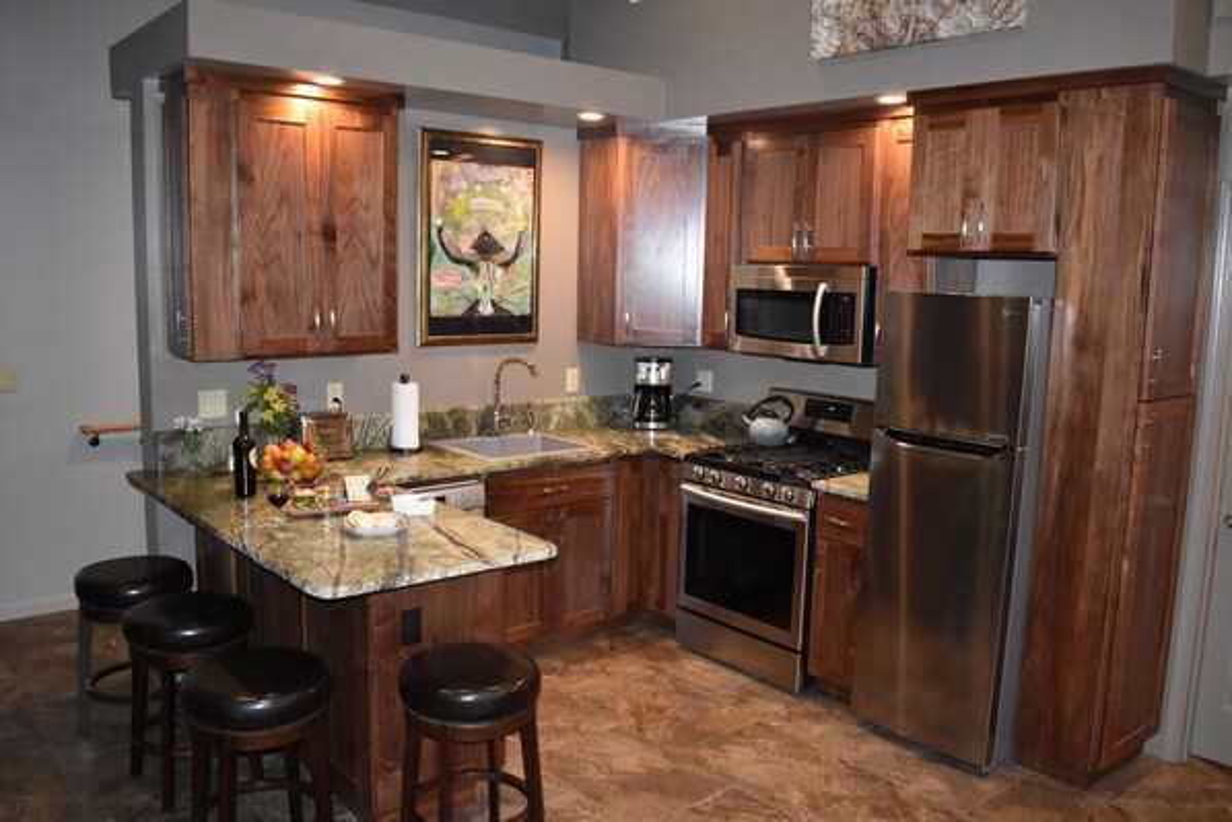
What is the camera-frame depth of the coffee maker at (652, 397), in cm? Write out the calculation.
Edges: (652, 356), (651, 429)
Actual size across the view ≈ 38.3 cm
Size in the image = √((652 − 651)² + (429 − 356)²) = 73 px
Focal length ≈ 1060 px
Distance from the camera = focal length × actual size / size in the image = 1060 × 38.3 / 73 = 556.1 cm
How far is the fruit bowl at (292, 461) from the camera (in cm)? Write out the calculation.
Edges: (259, 457), (324, 465)
Actual size across the view ≈ 23.5 cm
Size in the image = √((324 − 259)² + (465 − 457)²) = 65 px
Distance from the camera = focal length × actual size / size in the image = 1060 × 23.5 / 65 = 383.2 cm
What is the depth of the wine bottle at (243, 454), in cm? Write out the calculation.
Edges: (243, 408), (245, 499)
Actual size across the view ≈ 32.8 cm
Size in the image = √((245 − 243)² + (499 − 408)²) = 91 px
Distance from the camera = focal length × actual size / size in the image = 1060 × 32.8 / 91 = 382.1 cm
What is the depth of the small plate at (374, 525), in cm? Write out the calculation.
Edges: (343, 523), (404, 526)
Actual size across the view ≈ 19.3 cm
Size in the image = √((404 − 343)² + (526 − 523)²) = 61 px
Distance from the camera = focal length × actual size / size in the image = 1060 × 19.3 / 61 = 335.4 cm
